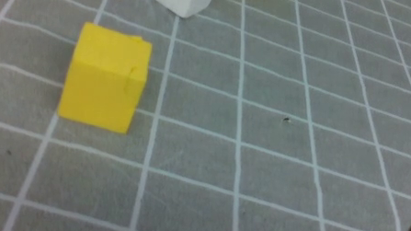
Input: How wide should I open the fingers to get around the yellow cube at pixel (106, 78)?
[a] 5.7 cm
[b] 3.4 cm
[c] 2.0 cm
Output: b
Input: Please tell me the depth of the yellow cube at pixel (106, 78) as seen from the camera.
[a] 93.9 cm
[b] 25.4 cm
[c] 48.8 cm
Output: b
